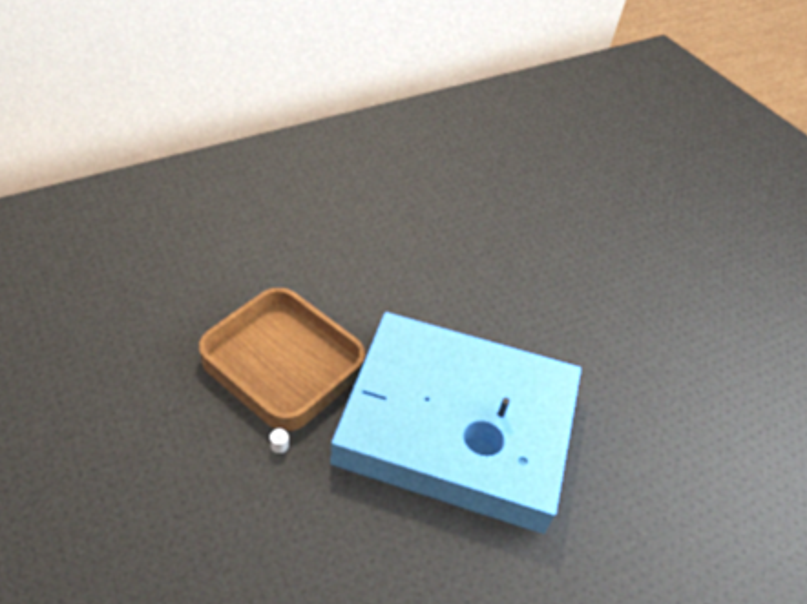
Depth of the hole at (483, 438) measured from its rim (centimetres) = 3
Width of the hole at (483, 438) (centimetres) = 4
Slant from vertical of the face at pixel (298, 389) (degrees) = 90
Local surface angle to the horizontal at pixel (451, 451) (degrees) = 0
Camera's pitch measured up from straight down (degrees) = 43
